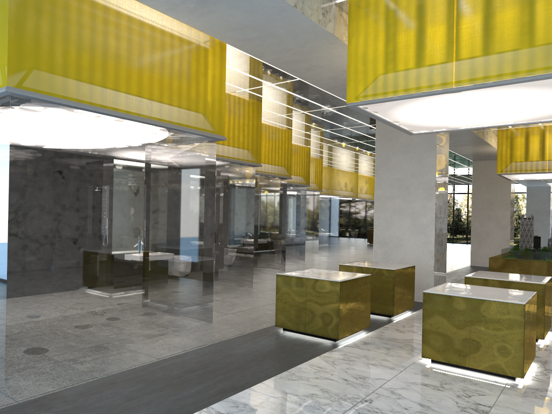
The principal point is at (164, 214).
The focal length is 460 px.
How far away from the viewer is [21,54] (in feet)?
20.7

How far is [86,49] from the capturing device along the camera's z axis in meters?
7.09

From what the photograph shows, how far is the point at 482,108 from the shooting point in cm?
761

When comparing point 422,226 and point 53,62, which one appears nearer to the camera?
point 53,62

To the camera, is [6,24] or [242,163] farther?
[242,163]

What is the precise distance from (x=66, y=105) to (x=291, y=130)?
14.2 meters

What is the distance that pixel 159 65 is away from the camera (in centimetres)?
825

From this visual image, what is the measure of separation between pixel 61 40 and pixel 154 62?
1.93 metres

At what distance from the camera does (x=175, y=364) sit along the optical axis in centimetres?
697

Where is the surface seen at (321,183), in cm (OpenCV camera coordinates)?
(972, -191, 2842)

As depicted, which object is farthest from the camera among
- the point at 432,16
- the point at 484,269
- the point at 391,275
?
the point at 484,269

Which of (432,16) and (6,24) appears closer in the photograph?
(6,24)

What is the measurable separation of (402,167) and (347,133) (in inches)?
277

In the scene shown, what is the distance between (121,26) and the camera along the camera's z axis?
758 cm

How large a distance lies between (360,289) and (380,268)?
2.03m

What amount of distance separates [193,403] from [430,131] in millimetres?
7784

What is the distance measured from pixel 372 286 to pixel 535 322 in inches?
137

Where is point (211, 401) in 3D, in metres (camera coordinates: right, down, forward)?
(0.57, 2.29, 5.61)

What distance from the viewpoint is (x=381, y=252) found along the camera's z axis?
44.3ft

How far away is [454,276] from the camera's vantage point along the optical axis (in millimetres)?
18746

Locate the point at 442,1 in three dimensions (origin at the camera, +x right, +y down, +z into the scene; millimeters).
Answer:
(4032, -3069, 6639)

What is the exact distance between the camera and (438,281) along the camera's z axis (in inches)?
509

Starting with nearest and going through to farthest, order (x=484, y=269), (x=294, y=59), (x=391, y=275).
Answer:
(x=294, y=59)
(x=391, y=275)
(x=484, y=269)
